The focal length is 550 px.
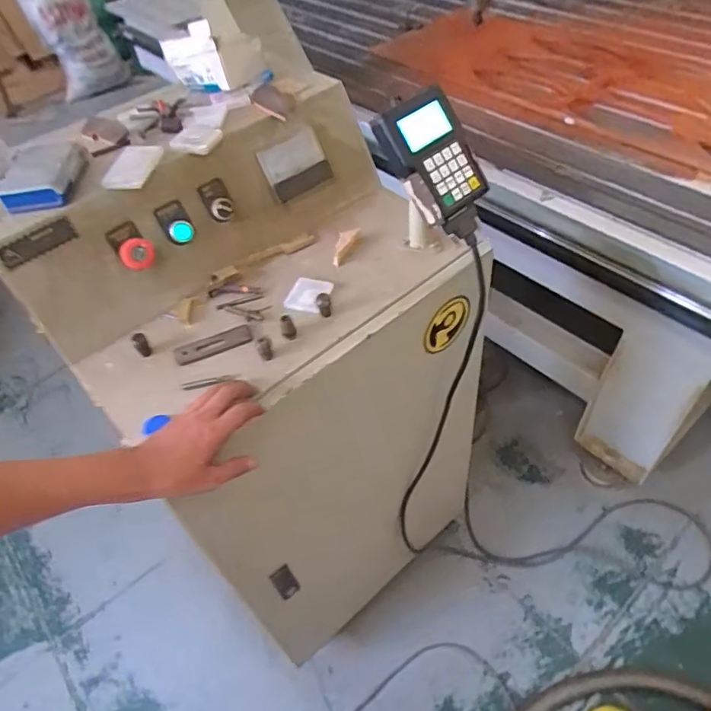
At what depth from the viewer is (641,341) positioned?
126.5cm

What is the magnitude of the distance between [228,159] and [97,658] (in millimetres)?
1248

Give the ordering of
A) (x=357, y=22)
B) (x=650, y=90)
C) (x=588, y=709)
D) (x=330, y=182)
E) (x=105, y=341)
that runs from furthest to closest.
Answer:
1. (x=357, y=22)
2. (x=650, y=90)
3. (x=588, y=709)
4. (x=330, y=182)
5. (x=105, y=341)

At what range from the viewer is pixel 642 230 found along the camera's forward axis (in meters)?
1.095

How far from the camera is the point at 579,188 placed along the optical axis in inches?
48.71

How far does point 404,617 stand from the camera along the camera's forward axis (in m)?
1.323

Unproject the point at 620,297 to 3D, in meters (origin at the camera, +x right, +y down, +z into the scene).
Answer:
(0.599, -0.132, 1.240)

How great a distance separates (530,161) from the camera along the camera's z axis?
127.6 cm

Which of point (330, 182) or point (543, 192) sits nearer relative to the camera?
point (330, 182)

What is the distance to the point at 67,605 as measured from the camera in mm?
1443

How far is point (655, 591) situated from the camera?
133.7cm

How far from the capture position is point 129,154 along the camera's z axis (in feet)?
2.377

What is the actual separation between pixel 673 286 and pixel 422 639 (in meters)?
0.958

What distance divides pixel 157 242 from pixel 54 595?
3.954 feet

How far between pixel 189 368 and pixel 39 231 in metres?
0.249

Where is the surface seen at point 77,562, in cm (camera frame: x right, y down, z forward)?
(-76.7, 57.0, 150.9)

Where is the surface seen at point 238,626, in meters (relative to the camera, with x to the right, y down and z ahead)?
(-0.280, 0.651, 1.313)

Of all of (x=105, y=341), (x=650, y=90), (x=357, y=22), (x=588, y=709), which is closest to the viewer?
(x=105, y=341)

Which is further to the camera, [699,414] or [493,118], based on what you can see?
[699,414]

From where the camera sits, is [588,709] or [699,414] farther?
[699,414]

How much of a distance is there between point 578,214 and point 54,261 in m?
0.984

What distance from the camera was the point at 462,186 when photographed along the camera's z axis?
0.686m

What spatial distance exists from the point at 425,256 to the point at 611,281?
25.20 inches
